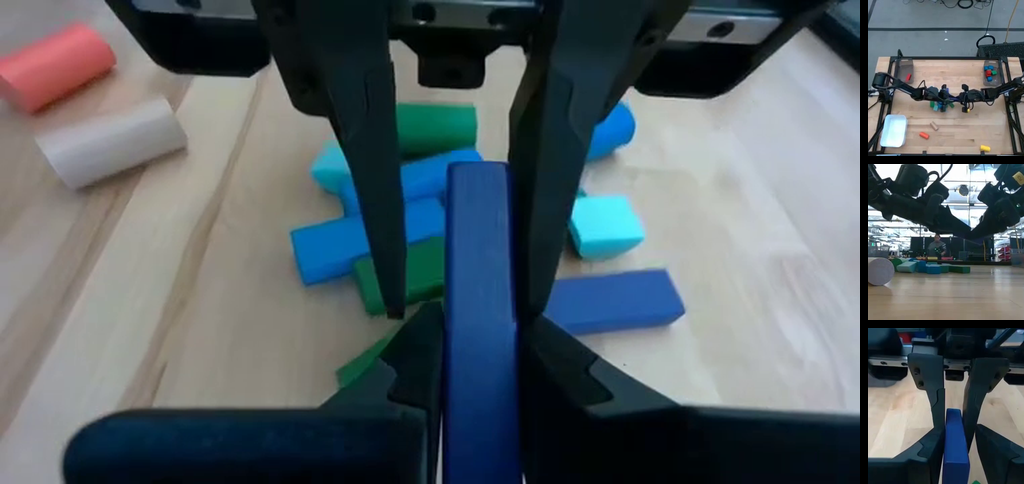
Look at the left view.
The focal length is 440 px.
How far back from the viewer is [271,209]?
229mm

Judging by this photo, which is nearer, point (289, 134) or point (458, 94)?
point (289, 134)

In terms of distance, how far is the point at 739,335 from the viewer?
8.13 inches

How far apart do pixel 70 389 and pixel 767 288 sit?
1.052 ft

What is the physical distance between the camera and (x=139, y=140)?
0.736 ft

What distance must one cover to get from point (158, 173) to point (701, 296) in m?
0.29

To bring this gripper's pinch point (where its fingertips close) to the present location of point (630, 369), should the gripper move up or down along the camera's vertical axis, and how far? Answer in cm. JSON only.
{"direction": "down", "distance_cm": 3.6}

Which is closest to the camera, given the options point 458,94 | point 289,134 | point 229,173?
point 229,173

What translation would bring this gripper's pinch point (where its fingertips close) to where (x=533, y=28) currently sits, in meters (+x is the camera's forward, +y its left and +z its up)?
(0.008, -0.017, 0.077)

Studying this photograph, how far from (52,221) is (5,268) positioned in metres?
0.03

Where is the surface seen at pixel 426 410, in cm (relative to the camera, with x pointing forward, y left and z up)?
(5.8, 0.1, -2.2)

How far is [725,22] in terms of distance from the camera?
0.375 feet

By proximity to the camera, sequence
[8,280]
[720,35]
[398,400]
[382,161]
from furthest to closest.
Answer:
[8,280], [720,35], [382,161], [398,400]

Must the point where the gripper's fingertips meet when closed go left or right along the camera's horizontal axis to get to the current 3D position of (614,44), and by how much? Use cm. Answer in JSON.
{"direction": "right", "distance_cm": 2.9}

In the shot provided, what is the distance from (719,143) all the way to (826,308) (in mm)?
129

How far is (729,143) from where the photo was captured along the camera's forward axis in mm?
299

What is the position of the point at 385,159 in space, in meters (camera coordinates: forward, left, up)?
(0.090, 0.010, 0.018)

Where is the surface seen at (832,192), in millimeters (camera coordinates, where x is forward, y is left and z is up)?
(277, -256, 34)

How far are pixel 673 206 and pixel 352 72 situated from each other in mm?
230

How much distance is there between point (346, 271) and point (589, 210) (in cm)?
12.6

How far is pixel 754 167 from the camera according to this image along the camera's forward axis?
0.29 meters

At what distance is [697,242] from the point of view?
0.24 meters

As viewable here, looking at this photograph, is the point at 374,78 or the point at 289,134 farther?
the point at 289,134

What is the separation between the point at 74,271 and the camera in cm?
19.6

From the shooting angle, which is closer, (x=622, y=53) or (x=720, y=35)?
(x=622, y=53)

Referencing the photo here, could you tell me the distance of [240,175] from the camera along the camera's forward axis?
0.24m

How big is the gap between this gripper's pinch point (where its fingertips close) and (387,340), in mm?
77
